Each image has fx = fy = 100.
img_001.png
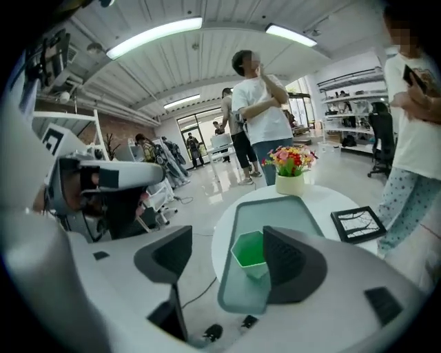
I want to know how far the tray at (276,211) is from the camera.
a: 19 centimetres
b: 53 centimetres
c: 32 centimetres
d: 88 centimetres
c
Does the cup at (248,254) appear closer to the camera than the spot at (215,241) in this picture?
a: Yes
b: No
a
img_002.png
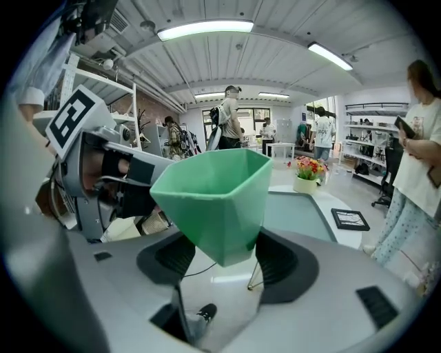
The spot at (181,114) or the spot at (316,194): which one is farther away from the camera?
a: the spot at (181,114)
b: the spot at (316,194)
a
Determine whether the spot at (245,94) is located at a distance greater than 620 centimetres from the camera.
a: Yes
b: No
b
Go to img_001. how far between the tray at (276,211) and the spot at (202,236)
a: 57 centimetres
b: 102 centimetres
b
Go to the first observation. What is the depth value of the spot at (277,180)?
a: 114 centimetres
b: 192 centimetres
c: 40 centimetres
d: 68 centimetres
c
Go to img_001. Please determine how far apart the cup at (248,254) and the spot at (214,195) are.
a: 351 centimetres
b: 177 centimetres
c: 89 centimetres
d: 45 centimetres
b
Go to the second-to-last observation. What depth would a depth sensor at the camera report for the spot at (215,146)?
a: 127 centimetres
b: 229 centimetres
b
